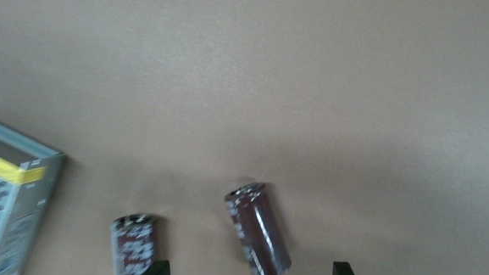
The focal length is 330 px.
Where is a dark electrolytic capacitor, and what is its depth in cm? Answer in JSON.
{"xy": [248, 203], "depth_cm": 22.1}
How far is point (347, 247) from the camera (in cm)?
24.3
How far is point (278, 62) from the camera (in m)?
0.23
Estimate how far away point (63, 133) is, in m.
0.24
